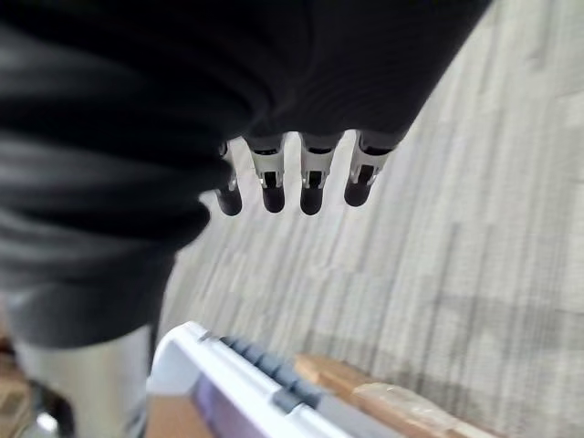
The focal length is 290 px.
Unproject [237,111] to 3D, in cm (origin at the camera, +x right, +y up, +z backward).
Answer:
(-0.9, 2.6, -6.3)

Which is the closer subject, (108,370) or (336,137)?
(108,370)

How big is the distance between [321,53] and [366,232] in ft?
2.615

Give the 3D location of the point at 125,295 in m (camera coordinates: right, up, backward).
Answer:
(-0.032, -0.013, -0.061)

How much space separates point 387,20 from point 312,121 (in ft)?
0.118

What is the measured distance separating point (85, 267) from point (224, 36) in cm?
4.9

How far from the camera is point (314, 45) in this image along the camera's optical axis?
2.39 inches

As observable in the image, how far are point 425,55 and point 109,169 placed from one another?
0.071m

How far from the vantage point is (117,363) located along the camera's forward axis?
7.3cm

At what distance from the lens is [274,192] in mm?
206

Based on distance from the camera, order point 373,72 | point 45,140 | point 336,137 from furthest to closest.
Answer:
point 336,137
point 373,72
point 45,140

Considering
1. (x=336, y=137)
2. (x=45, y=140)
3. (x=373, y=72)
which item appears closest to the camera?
(x=45, y=140)

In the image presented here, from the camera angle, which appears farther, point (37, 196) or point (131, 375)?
point (131, 375)

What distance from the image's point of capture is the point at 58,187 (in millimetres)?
47

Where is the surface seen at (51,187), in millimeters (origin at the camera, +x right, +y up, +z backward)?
(-37, 7, -47)

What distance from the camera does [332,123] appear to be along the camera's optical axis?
9.3 centimetres

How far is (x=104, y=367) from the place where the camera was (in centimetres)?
7.1

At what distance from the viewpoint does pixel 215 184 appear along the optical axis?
0.067 metres

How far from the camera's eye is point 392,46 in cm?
6.3

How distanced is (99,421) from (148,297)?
0.143 feet

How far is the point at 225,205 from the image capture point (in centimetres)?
20.5

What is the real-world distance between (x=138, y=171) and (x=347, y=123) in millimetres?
68
